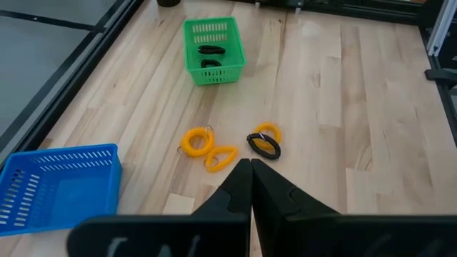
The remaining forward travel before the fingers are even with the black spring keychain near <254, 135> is 27.5 centimeters.
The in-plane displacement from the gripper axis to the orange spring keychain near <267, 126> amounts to 5.6 centimeters right and 8.1 centimeters down.
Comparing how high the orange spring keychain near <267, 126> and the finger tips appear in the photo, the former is higher.
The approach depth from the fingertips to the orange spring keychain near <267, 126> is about 30.3 centimeters.
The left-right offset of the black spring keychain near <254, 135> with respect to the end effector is 3.0 centimeters right.
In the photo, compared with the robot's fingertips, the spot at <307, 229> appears lower.
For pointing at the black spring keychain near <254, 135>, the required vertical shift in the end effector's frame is down.
